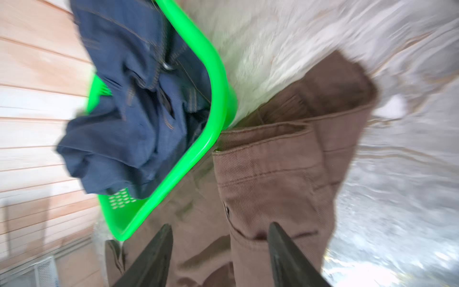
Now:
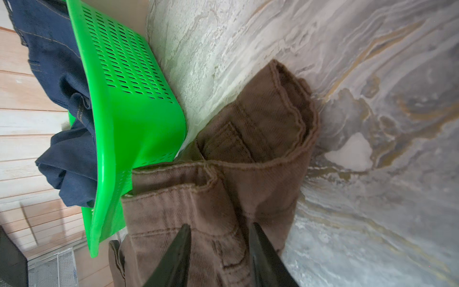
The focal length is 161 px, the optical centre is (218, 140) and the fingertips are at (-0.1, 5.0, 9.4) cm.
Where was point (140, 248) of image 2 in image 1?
[231, 194]
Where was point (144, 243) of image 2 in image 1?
[234, 189]
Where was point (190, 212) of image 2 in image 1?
[278, 158]
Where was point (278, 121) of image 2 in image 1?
[345, 88]
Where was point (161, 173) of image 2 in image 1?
[248, 131]
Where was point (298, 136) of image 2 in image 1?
[366, 95]
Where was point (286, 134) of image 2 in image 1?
[350, 97]
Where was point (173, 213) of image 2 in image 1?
[261, 162]
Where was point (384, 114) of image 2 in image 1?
[413, 82]
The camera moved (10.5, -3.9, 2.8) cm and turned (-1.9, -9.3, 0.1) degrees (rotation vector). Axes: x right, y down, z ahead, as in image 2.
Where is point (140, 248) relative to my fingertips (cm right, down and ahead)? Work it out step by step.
Match in image 1: (231, 194)
Lens distortion: small
Corrected for the turn = (231, 194) rotated by (1.9, 9.3, -0.1) degrees = (258, 189)
Shift in x = 258 − 140 = 118 px
Pixels from centre = 258 − 218 = 40 px
Depth = (focal length × move right − pixels from centre × move ahead) / shift = (161 × 10.5 − 40 × 2.8) / 118 = (1690.5 − 112) / 118 = 1578.5 / 118 = 13.4 cm
Right of the camera ≈ -6.5 cm
Down from the camera ≈ 8.4 cm
Offset = (right, down, depth) − fingertips = (-6.5, 8.4, 13.4) − (-0.1, 5.0, 9.4) = (-6.4, 3.4, 4.0) cm
Between the fingers? no
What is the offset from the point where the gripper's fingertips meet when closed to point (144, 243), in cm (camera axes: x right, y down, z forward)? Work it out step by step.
Match in image 1: (234, 189)
Lens distortion: small
Corrected for the turn = (234, 189) rotated by (1.9, 9.3, -0.1) degrees = (261, 185)
Shift in x = 261 − 144 = 117 px
Pixels from centre = 261 − 218 = 43 px
Depth = (focal length × move right − pixels from centre × move ahead) / shift = (161 × 10.5 − 43 × 2.8) / 117 = (1690.5 − 120.4) / 117 = 1570.1 / 117 = 13.4 cm
Right of the camera ≈ -6.2 cm
Down from the camera ≈ 8.0 cm
Offset = (right, down, depth) − fingertips = (-6.2, 8.0, 13.4) − (-0.1, 5.0, 9.4) = (-6.1, 3.0, 4.0) cm
Between the fingers? no
